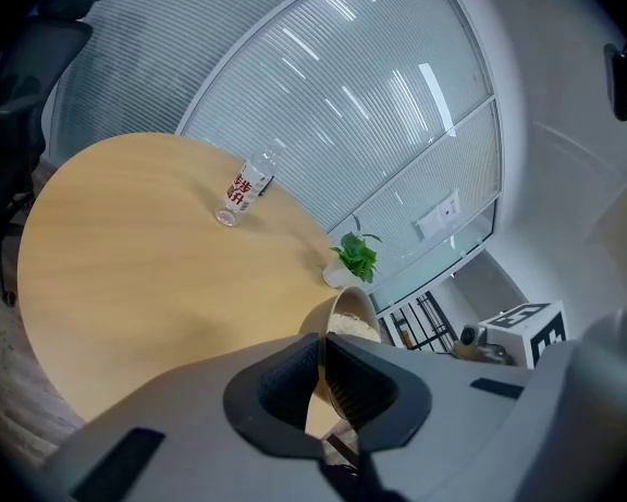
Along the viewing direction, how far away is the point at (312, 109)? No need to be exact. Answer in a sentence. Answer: The camera is 25 in from the point at (312, 109).
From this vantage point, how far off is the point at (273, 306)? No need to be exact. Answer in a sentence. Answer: The depth is 13 in.
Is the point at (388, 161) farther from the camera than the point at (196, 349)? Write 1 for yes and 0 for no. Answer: 1
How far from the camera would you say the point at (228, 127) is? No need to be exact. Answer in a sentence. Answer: That's 24 in.
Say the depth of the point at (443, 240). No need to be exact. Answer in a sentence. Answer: The depth is 54 in.
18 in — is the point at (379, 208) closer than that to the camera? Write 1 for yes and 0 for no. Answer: 0
